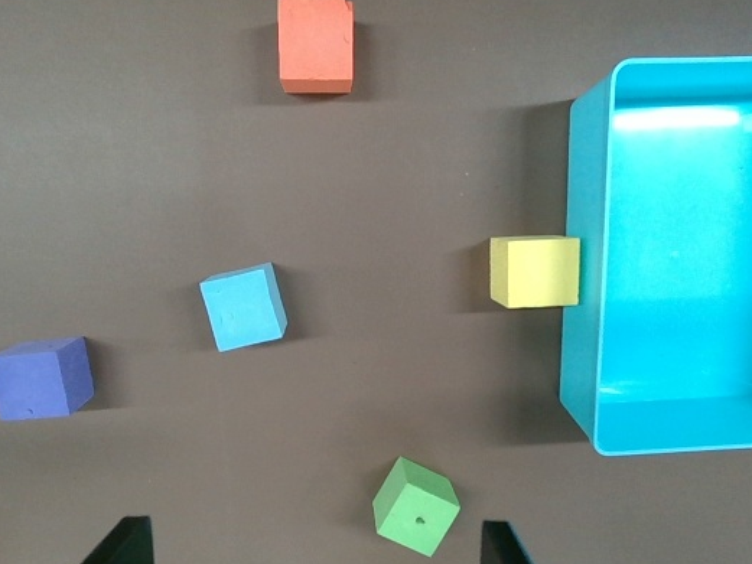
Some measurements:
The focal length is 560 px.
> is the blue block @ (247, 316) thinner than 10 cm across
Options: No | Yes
Yes
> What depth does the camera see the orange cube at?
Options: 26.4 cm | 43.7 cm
43.7 cm
